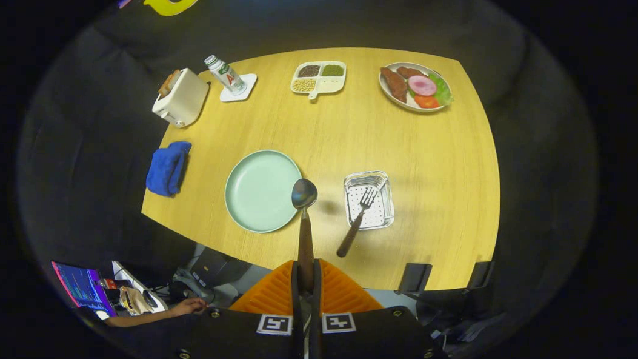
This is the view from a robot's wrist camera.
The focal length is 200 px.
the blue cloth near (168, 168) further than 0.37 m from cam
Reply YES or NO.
YES
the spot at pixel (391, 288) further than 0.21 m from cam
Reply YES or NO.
YES
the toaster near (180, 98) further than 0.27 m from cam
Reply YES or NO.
YES
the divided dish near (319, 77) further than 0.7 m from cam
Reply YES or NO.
NO
